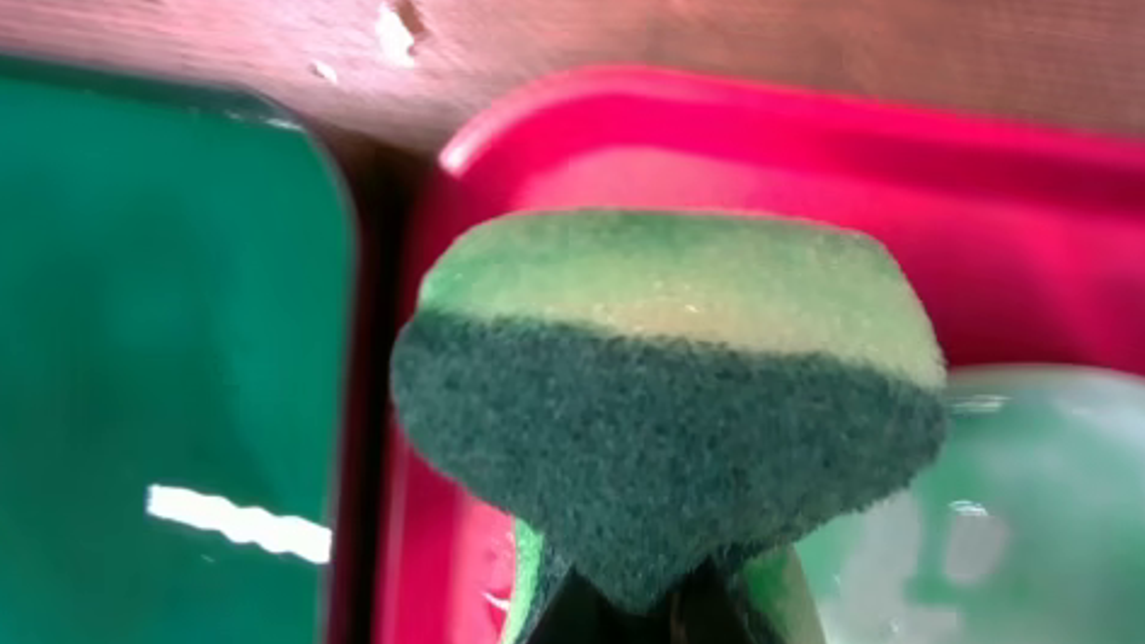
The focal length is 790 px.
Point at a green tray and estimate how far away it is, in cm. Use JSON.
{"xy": [117, 231], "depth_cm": 18.8}
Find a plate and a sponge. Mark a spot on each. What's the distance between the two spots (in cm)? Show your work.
Plate: at (1126, 582), depth: about 17.9 cm
Sponge: at (664, 376), depth: about 7.4 cm
Difference in the image plane: about 12.2 cm
Depth difference = 17.9 - 7.4 = 10.5 cm
Total distance = sqrt(difference in the image plane^2 + depth difference^2) = sqrt(12.2^2 + 10.5^2) = 16.1 cm
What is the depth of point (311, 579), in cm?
20.2
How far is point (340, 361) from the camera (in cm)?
18.8
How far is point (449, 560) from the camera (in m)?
0.20
